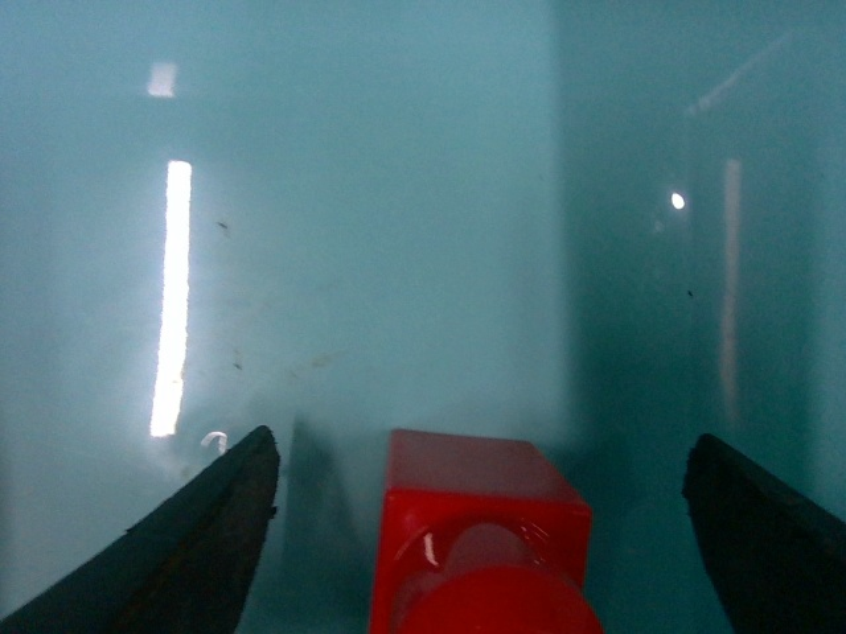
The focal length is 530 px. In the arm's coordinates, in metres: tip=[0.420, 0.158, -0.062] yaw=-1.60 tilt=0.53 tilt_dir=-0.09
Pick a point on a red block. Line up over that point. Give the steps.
Red block: pixel (477, 527)
Spot straight below the gripper: (476, 451)
Error right in the picture ≈ -0.002 m
Error up in the picture ≈ -0.006 m
Picture right, in the arm's axes = (cos(yaw), sin(yaw)) = (cos(-1.60), sin(-1.60)) = (-0.029, -1.000)
Picture up, in the arm's axes = (-sin(yaw), cos(yaw)) = (1.000, -0.029)
Move = error right × picture right + error up × picture up = -0.002 × (-0.029, -1.000) + (-0.006) × (1.000, -0.029) = (-0.006, 0.002) m
Target = tip + move = (0.420, 0.158) + (-0.006, 0.002) = (0.414, 0.160) m
Length of the move = √((-0.006)² + 0.002²) = 0.006 m
Lined up to begin with (within 0.02 m)? 0.006 < 0.02, so yes
